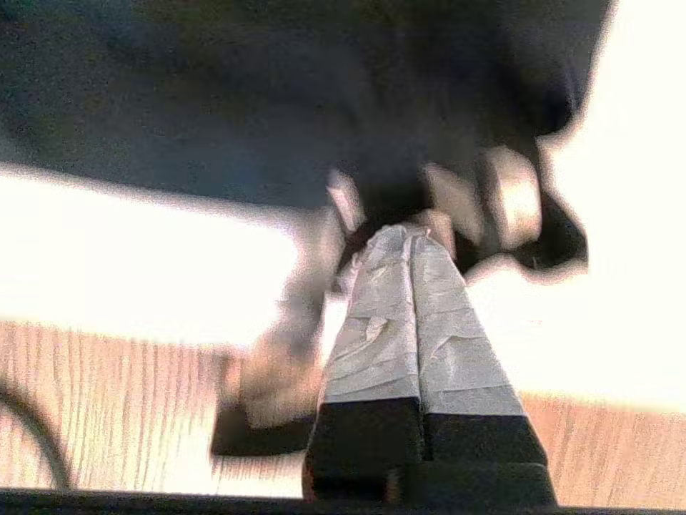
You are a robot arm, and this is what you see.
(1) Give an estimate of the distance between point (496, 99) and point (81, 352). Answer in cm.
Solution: 25.3 cm
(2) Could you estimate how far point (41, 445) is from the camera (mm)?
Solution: 268 mm
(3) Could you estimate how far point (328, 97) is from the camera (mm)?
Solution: 196 mm
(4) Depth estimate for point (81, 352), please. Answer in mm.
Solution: 262 mm
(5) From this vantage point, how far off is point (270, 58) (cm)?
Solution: 18.7 cm
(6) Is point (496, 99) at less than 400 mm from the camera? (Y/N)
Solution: Y
